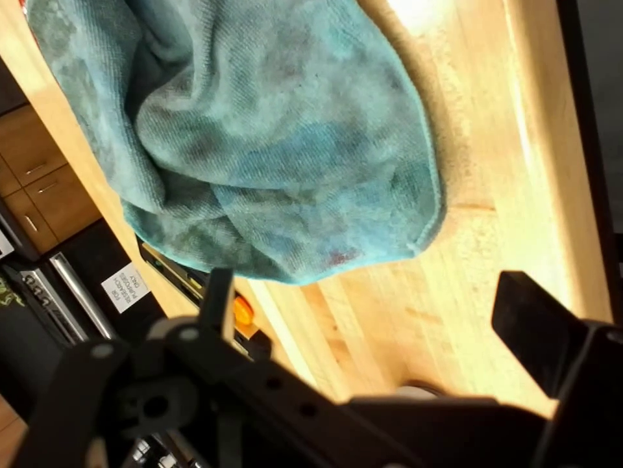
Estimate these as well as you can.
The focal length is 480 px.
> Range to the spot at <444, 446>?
8.5cm
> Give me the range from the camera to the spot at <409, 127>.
22.9cm
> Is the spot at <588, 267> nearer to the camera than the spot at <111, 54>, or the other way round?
the spot at <588, 267>
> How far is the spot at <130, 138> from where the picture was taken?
28.3cm
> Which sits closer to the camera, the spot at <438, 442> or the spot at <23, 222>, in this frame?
the spot at <438, 442>
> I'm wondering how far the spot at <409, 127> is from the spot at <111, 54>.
17.6cm
